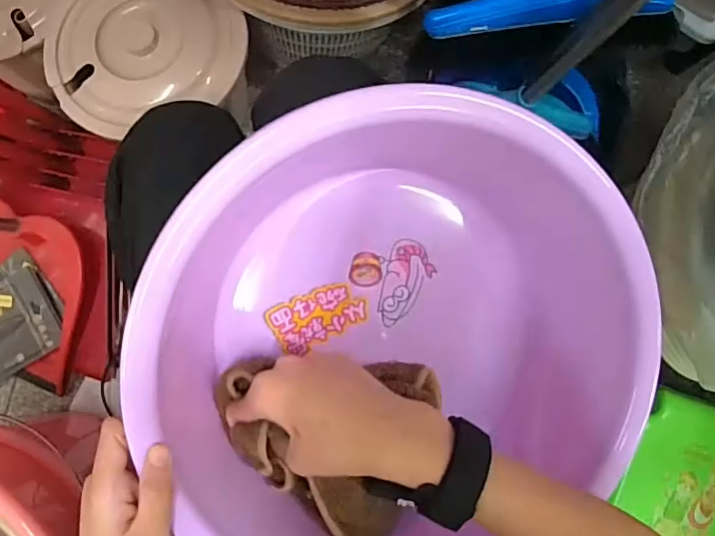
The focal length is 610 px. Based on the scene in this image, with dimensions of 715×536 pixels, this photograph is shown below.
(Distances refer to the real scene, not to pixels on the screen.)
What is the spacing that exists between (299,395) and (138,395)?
0.301 ft

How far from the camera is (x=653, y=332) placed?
35.1cm

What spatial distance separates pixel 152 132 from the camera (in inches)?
18.01

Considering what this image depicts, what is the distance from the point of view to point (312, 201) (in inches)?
16.73

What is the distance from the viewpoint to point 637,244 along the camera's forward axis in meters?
0.34

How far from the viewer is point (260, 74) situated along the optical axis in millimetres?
761

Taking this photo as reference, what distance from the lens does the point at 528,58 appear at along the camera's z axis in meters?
0.78

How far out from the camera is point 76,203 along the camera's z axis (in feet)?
2.52

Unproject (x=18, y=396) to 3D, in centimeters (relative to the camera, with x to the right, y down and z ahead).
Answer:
(-48.8, 19.0, 78.0)

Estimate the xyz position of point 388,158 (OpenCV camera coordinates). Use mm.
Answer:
(22, -70, 394)

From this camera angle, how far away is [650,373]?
13.98 inches

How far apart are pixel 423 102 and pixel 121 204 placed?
0.27 metres

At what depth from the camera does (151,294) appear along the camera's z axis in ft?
0.99

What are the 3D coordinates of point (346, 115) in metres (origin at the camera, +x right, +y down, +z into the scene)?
(-0.004, -0.077, 0.304)
